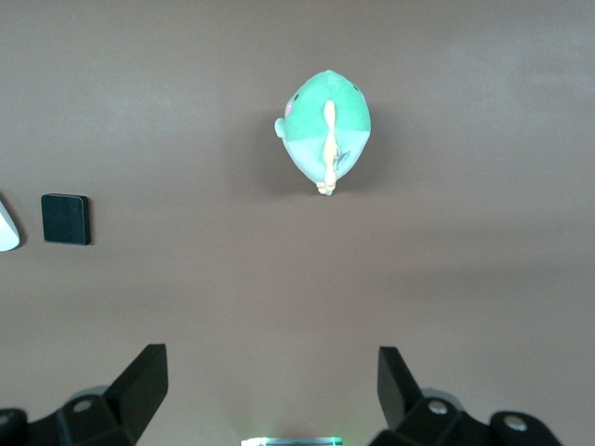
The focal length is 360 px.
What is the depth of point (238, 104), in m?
0.57
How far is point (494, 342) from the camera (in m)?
0.63
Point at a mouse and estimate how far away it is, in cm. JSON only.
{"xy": [5, 228], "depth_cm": 61.1}
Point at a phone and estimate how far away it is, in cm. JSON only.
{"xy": [65, 218], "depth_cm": 60.2}
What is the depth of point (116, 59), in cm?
56.0
